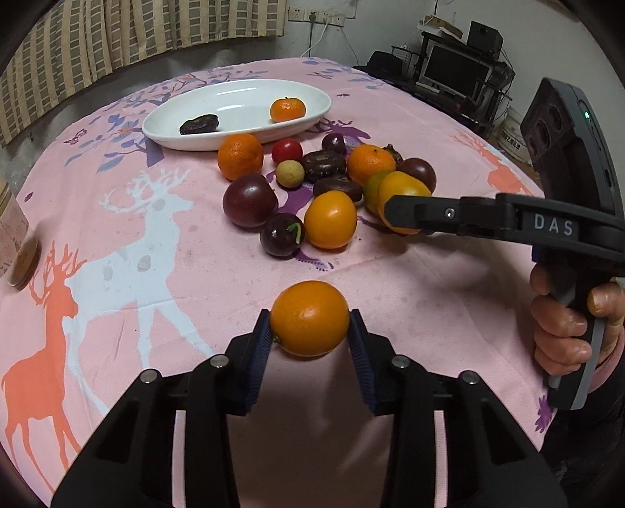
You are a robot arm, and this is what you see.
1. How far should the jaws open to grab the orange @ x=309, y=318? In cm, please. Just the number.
3.7
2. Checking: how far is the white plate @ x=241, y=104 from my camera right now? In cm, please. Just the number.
31.2
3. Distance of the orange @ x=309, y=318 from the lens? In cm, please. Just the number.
10.1
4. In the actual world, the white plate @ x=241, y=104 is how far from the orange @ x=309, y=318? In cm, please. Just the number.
35.5
